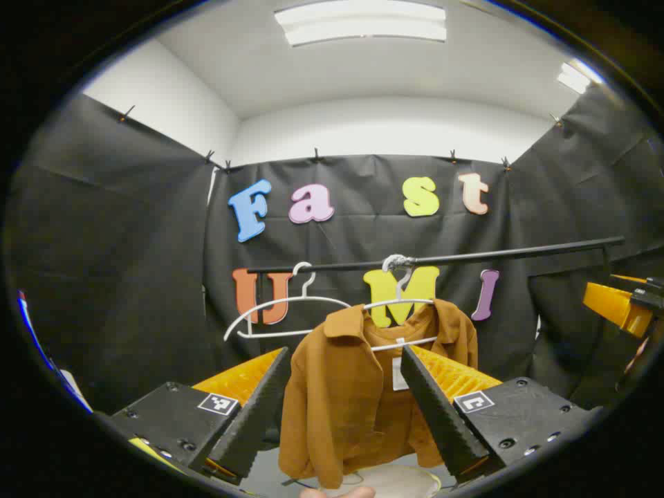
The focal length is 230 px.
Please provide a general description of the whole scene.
A brown collared garment hangs on a white hanger from a dark horizontal rail, with an empty white hanger beside it. Black fabric covers the lower walls, and colorful letters are displayed on the fabric behind the rail. The jaws of a gripper extend into the foreground, and ceiling lights are visible above.
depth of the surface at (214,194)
approx. 106.4 cm
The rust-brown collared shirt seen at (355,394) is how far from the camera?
approx. 27.6 cm
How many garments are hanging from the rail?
One garment
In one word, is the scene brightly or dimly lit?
Brightly
